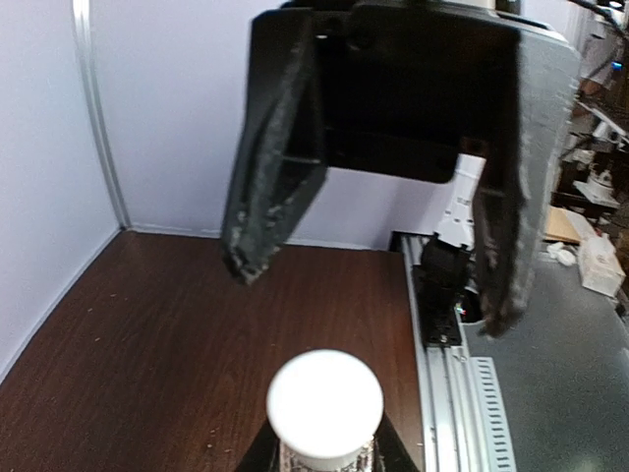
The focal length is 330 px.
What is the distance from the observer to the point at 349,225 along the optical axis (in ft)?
2.421

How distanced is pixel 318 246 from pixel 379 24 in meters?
0.634

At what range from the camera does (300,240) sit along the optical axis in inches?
29.49

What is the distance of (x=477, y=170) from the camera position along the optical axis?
419 millimetres

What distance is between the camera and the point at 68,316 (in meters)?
0.509

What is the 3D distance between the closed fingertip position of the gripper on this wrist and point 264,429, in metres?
0.025

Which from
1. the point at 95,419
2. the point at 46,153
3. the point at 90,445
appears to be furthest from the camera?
the point at 46,153

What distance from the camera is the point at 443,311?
1.771 ft

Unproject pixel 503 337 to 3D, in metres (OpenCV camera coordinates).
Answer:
(0.314, 0.159, 0.504)

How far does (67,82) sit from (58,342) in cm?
54.7

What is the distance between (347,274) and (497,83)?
0.565m

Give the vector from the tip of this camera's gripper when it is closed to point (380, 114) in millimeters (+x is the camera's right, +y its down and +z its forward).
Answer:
(20, -101, 20)

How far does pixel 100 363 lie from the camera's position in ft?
1.435

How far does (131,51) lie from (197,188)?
357 millimetres

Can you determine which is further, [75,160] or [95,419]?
[75,160]

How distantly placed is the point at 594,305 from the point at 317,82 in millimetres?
774

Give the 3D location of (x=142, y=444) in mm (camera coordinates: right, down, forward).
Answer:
(-242, 265, 342)

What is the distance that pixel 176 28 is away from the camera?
519mm

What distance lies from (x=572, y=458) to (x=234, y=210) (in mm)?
543

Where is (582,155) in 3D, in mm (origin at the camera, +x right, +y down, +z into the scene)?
(953, -332, 930)

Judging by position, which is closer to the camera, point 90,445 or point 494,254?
point 494,254

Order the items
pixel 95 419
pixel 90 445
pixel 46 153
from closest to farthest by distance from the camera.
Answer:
1. pixel 90 445
2. pixel 95 419
3. pixel 46 153

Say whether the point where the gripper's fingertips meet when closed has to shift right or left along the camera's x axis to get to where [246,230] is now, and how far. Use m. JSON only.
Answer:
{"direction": "left", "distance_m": 0.017}

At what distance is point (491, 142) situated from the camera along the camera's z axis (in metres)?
0.102

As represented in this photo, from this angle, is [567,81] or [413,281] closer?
[567,81]

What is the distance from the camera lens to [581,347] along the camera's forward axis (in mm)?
470

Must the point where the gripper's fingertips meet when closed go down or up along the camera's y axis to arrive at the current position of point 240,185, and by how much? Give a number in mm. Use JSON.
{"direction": "up", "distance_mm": 66}
